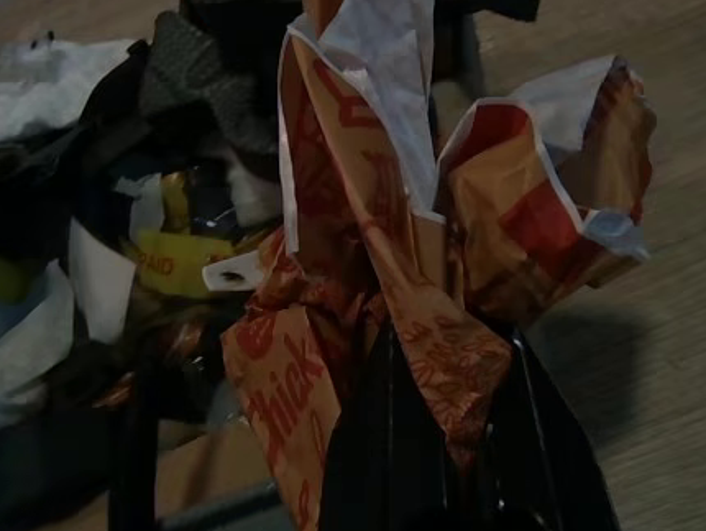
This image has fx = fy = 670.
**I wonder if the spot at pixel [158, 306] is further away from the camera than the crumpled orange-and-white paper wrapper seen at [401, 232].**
yep

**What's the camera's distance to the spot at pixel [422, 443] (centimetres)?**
Roughly 7.3 centimetres.

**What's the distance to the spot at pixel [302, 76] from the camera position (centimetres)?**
Somewhere near 9.0 centimetres.

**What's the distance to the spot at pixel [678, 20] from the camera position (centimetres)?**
I'd say 30.0 centimetres.

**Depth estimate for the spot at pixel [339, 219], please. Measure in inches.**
I'd estimate 3.8 inches.

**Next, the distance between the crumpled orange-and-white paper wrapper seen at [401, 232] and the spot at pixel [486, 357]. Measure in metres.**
Best guess: 0.020 metres.

